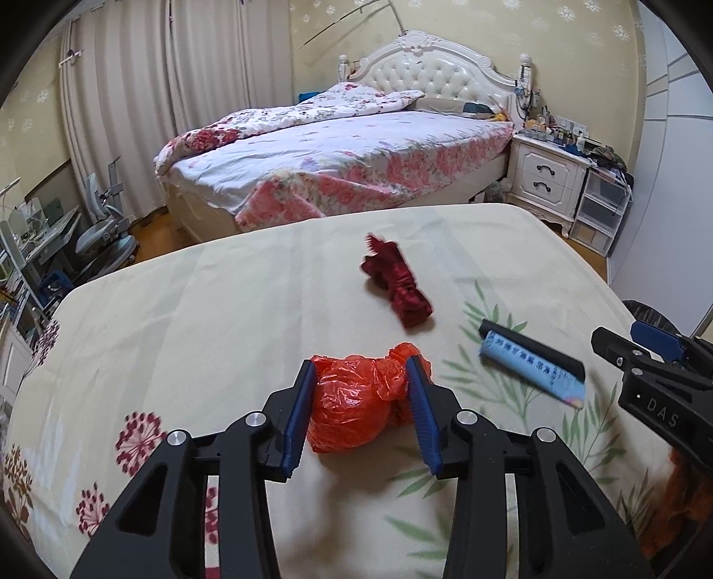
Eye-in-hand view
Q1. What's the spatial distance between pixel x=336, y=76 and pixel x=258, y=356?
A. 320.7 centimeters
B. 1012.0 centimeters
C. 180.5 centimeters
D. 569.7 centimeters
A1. A

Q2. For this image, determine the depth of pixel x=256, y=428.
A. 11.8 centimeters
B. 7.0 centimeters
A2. B

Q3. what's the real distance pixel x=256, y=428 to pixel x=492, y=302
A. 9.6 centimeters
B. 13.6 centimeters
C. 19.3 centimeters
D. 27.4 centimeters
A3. C

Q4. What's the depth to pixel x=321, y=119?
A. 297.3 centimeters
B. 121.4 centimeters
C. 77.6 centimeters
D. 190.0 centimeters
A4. B

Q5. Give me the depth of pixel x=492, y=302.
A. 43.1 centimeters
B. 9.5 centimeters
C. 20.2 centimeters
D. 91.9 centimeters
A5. C

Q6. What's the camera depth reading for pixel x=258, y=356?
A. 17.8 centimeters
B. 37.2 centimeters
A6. A

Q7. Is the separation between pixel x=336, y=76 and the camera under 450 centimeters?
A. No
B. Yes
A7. B

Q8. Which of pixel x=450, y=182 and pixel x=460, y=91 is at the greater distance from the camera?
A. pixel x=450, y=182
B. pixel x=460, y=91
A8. B

